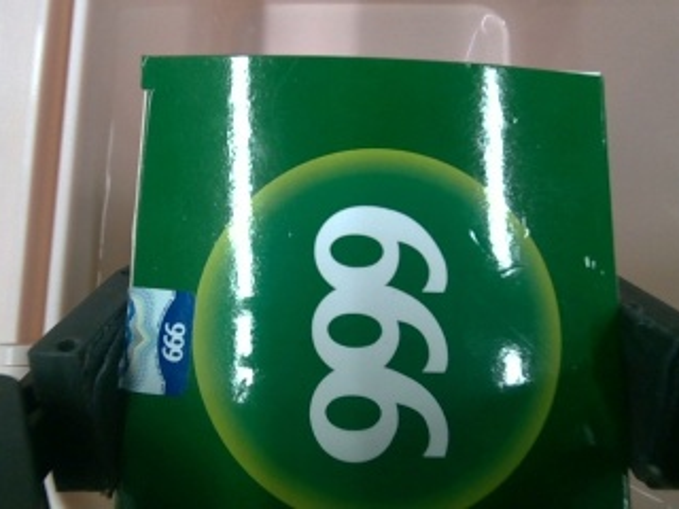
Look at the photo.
Estimate the distance between the camera and the green box at pixel column 368, row 287. Reply in plain English. From where the picture was taken, the green box at pixel column 368, row 287 is about 0.075 metres away.
What's the straight distance from the surface at column 419, row 223 over to the green box at pixel column 368, row 287? Reply in plain English. Straight-line distance, the surface at column 419, row 223 to the green box at pixel column 368, row 287: 0.013 metres.
Could you estimate how far the surface at column 495, row 342 is from the camera? Reply in plain English. The distance from the camera to the surface at column 495, row 342 is 0.076 metres.
distance camera the surface at column 453, row 94
Reply in plain English. The surface at column 453, row 94 lies at roughly 0.078 metres from the camera.
the depth at the surface at column 419, row 223? Reply in plain English. The distance between the lens and the surface at column 419, row 223 is 0.076 metres.
please estimate depth for the surface at column 489, row 223
Reply in plain English. The range from the camera to the surface at column 489, row 223 is 0.077 metres.
